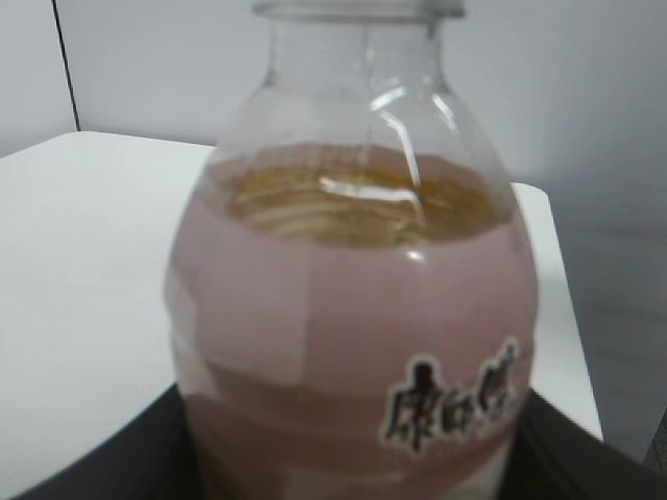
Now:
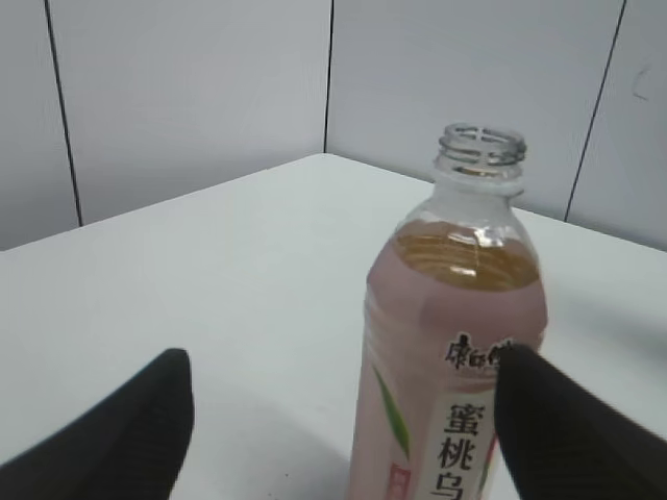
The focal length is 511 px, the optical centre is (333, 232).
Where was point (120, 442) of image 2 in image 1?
on the gripper
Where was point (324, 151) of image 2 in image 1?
[78, 130]
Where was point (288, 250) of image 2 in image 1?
[12, 270]
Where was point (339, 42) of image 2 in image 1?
out of view
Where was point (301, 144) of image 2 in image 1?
[43, 124]
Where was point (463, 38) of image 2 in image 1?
out of view
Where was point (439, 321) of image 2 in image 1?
moved
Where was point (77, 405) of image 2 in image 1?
out of view
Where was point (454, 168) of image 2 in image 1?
moved
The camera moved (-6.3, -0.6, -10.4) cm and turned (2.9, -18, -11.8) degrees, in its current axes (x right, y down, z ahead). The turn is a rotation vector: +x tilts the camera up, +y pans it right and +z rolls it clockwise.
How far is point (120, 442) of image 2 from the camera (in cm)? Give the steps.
Match in image 1: it moves with the camera, so can't triangulate
Depth by eye: about 8.1 cm
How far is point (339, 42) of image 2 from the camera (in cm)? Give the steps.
Match in image 1: out of view, so can't triangulate
Depth by eye: about 79.6 cm
